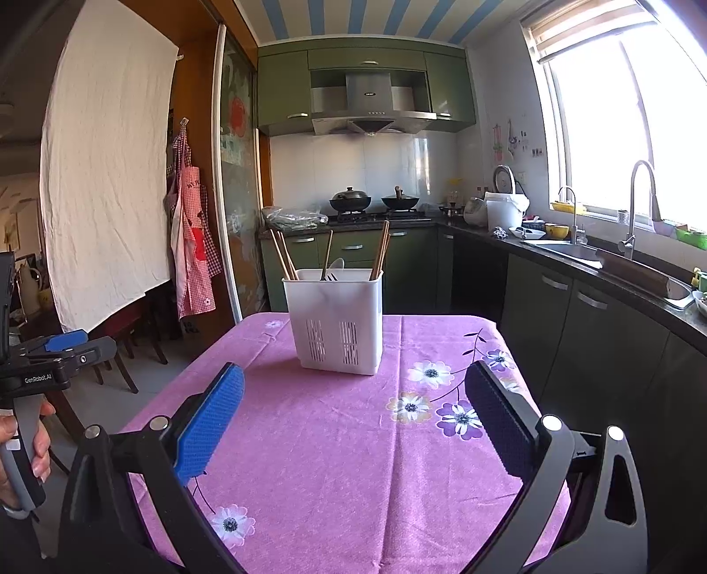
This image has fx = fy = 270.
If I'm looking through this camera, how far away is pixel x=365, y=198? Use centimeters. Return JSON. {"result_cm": 194.6}
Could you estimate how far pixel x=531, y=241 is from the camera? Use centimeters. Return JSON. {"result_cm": 100.0}
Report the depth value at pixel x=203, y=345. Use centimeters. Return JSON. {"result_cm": 191.4}
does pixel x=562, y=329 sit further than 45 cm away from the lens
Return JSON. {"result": true}
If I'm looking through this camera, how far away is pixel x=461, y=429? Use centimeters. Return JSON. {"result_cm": 28.5}
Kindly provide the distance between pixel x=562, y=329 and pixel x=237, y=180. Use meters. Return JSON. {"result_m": 1.801}
